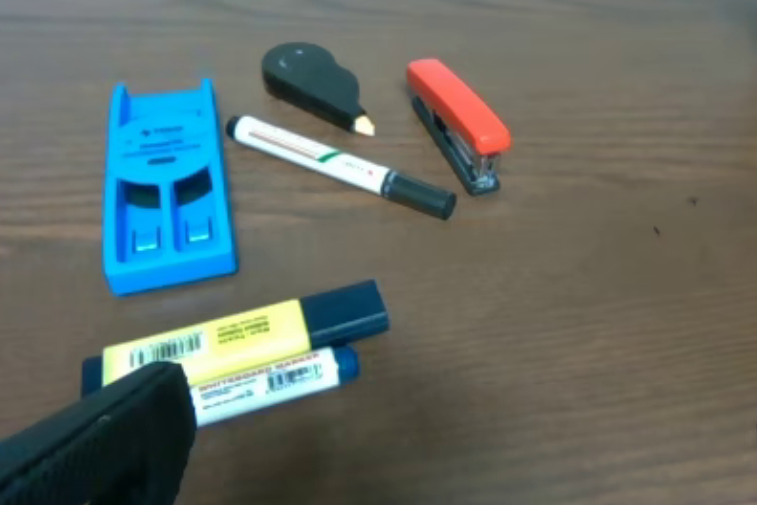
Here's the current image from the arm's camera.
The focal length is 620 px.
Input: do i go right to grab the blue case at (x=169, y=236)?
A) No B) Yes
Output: A) No
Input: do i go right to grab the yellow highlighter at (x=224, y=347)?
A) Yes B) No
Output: B) No
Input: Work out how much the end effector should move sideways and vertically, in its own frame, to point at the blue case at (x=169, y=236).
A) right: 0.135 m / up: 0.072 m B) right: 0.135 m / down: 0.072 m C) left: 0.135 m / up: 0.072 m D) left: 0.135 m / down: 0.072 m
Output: D) left: 0.135 m / down: 0.072 m
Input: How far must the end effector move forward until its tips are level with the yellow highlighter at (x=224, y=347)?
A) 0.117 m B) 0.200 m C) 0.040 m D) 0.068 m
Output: A) 0.117 m
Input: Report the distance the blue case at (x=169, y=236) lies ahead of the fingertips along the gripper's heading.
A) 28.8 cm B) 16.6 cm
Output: B) 16.6 cm
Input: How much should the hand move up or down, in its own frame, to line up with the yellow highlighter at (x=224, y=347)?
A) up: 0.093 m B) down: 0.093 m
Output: B) down: 0.093 m
